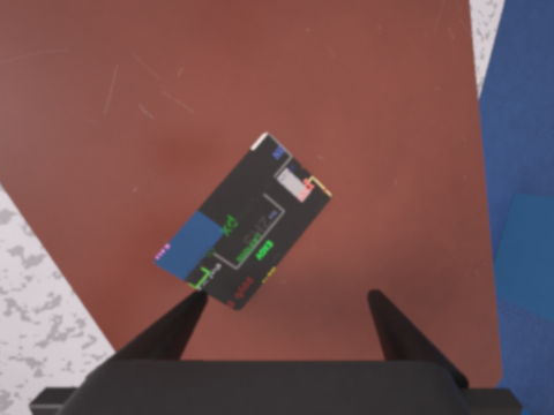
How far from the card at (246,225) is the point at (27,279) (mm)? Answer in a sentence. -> The point at (27,279) and the card at (246,225) sit about 94mm from each other.
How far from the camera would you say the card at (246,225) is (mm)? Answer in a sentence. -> The depth at the card at (246,225) is 143mm.
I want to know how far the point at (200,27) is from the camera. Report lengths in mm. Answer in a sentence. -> In camera coordinates, the point at (200,27) has a depth of 122mm.
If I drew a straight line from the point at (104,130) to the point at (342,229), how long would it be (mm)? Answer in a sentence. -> A straight line from the point at (104,130) to the point at (342,229) would be 130mm long.
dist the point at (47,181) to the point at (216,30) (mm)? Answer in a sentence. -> The point at (216,30) lies at a distance from the point at (47,181) of about 96mm.
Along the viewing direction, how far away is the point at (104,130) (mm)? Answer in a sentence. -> The photo places the point at (104,130) at a depth of 120mm.
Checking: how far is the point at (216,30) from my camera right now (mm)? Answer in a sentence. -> The camera is separated from the point at (216,30) by 123mm.
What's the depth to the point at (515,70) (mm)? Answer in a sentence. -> The camera's distance to the point at (515,70) comes out to 990mm.
